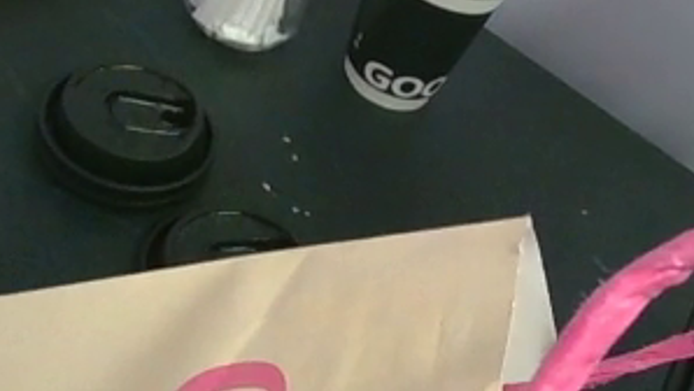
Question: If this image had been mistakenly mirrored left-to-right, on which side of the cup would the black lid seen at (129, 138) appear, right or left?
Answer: Right.

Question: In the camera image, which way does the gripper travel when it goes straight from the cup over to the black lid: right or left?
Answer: Left.

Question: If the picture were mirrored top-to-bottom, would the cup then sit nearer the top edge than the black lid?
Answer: No.

